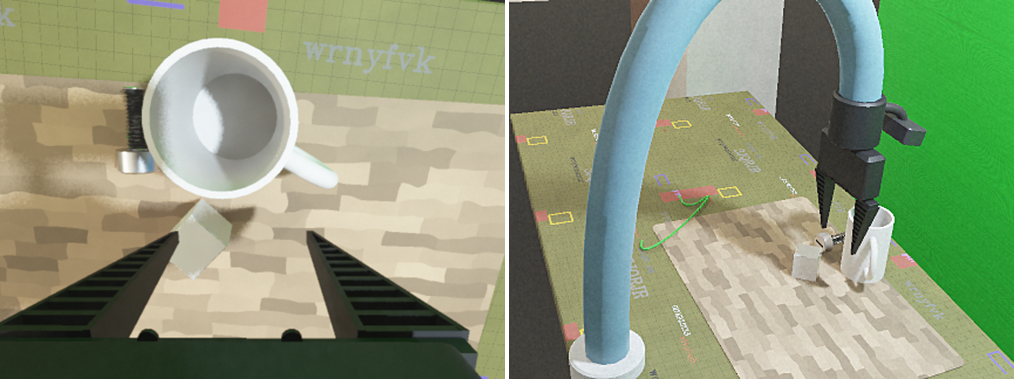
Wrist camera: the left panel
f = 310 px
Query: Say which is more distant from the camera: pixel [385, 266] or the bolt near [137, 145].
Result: I think pixel [385, 266].
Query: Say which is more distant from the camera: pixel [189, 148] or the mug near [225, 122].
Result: I think the mug near [225, 122].
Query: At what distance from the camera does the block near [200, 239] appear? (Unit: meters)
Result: It's about 0.203 meters away.
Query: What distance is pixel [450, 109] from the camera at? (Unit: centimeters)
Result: The depth is 21.9 centimeters.
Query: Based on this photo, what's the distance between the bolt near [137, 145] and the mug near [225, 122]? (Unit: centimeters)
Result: Just about 6.2 centimeters.
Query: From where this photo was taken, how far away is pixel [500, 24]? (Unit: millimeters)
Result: Looks like 207 millimeters.
